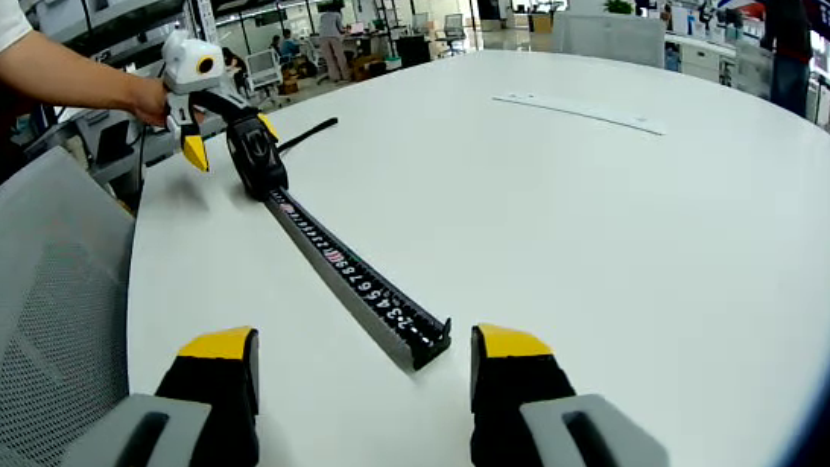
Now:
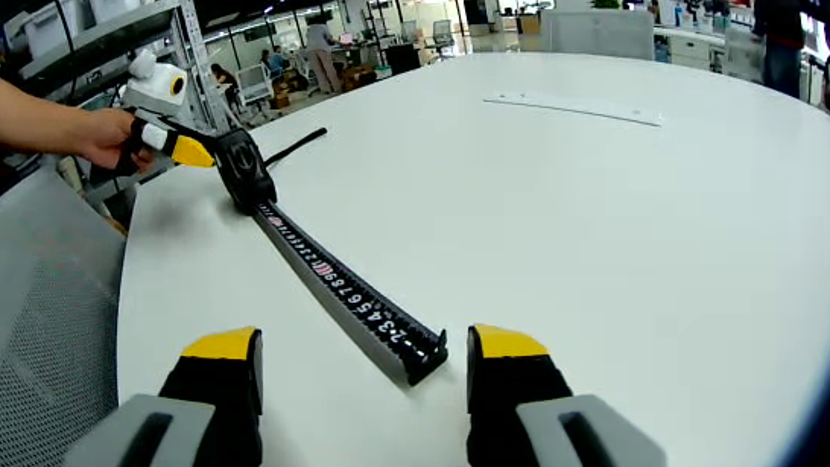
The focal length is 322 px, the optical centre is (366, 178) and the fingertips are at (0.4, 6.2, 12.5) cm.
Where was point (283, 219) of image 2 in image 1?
[295, 207]
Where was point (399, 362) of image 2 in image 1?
[405, 347]
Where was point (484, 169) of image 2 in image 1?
[490, 168]
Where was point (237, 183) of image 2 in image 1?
[251, 170]
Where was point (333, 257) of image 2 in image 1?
[344, 245]
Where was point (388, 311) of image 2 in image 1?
[396, 298]
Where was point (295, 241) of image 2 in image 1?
[307, 228]
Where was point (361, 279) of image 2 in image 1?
[370, 267]
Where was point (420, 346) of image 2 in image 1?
[425, 333]
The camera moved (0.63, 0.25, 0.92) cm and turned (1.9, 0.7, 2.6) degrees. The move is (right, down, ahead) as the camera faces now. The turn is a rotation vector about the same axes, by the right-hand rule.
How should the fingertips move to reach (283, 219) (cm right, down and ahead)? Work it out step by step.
Same point in image 1: (295, 207)
Lens distortion: small
Without the rotation = (295, 207) rotated by (-1.9, -0.7, -2.6) degrees = (292, 221)
Shift in x = 292 - 283 = 9 px, too small to triangulate
Depth by eye ~ 28.5 cm
Right of the camera ~ -7.6 cm
Down from the camera ~ 3.8 cm
Offset = (right, down, depth) - fingertips = (-7.6, 3.8, 28.5) - (0.4, 6.2, 12.5) = (-8.0, -2.4, 16.0) cm
Between the fingers? no
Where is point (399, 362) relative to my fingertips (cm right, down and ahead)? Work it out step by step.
Same point in image 1: (405, 347)
Lens distortion: too large to triangulate
Depth by eye ~ 13.3 cm
Right of the camera ~ 1.5 cm
Down from the camera ~ 8.7 cm
Offset = (right, down, depth) - fingertips = (1.5, 8.7, 13.3) - (0.4, 6.2, 12.5) = (1.1, 2.5, 0.8) cm
Between the fingers? no
